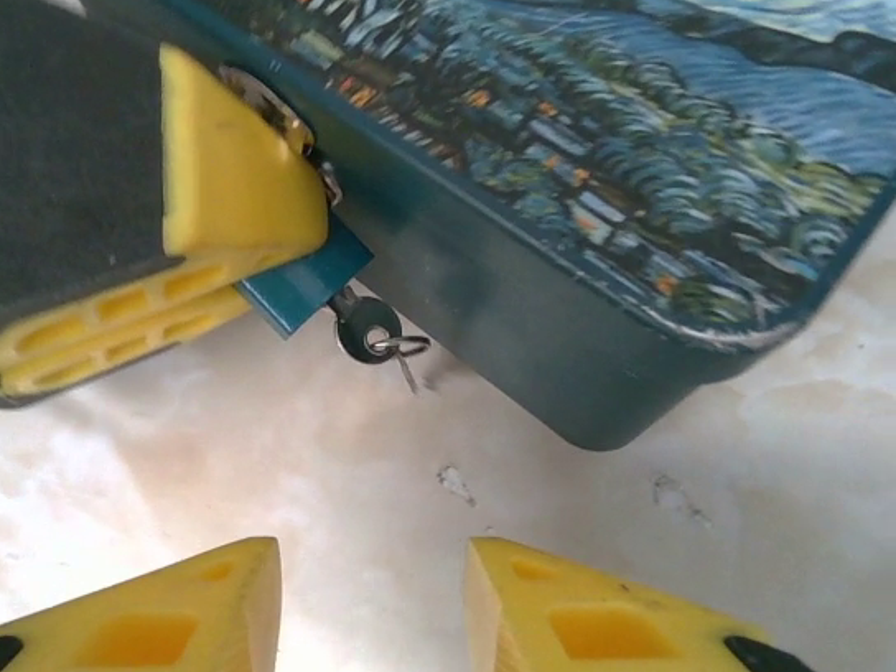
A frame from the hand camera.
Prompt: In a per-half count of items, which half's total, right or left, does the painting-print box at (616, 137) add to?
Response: Right

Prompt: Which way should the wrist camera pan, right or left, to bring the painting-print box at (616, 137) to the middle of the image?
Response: Right

